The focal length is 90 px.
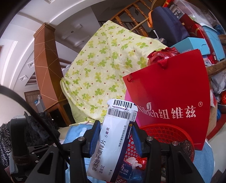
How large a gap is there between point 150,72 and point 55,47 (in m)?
1.882

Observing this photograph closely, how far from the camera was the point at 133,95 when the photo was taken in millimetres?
357

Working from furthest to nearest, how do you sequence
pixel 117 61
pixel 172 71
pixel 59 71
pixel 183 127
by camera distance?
1. pixel 59 71
2. pixel 117 61
3. pixel 183 127
4. pixel 172 71

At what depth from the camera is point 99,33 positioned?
102.9 centimetres

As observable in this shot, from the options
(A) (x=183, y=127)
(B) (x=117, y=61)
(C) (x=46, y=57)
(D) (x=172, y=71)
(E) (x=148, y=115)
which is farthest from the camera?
(C) (x=46, y=57)

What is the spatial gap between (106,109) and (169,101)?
0.850 m

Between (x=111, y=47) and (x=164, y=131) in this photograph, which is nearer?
(x=164, y=131)

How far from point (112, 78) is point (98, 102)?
1.158 feet

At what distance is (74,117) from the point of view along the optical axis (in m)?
1.222

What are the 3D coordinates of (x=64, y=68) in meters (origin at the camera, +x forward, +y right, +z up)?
(3.756, -2.622, 1.590)

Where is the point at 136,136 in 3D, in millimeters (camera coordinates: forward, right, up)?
(89, 25, -42)

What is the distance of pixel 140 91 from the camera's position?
11.08 inches

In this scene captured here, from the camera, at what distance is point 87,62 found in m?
1.108

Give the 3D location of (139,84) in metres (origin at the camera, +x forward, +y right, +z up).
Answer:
(0.262, 0.079, 0.046)

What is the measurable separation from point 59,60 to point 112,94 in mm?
3387

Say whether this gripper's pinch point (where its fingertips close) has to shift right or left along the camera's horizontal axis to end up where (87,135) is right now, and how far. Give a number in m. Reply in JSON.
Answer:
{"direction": "left", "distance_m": 0.030}

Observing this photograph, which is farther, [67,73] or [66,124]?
[67,73]

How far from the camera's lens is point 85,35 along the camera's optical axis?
96.31 inches

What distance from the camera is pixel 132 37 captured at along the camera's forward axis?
0.699 m

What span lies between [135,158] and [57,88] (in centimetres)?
131.4

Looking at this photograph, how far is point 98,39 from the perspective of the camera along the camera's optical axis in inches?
41.01

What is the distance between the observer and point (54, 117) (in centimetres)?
110.0

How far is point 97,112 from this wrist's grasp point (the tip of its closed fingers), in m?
0.904

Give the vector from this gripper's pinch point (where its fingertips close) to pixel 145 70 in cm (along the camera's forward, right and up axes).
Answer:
(8.5, 8.2, 11.6)

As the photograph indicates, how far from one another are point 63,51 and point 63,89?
2350 mm

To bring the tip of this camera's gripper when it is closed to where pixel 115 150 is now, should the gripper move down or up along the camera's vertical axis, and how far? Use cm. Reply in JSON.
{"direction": "down", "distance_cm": 2.6}

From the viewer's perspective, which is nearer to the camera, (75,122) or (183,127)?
(183,127)
